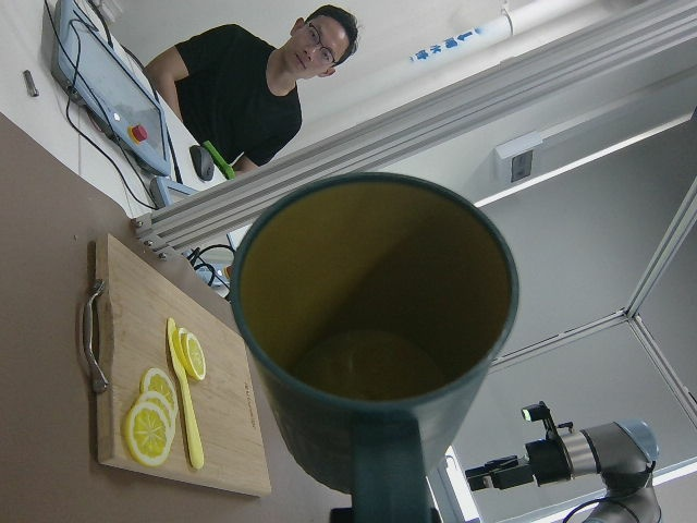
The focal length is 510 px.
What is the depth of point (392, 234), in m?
0.165
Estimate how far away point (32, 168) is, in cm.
47.9
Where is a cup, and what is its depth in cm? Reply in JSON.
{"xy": [374, 296], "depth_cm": 18.9}
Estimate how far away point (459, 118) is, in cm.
60.0
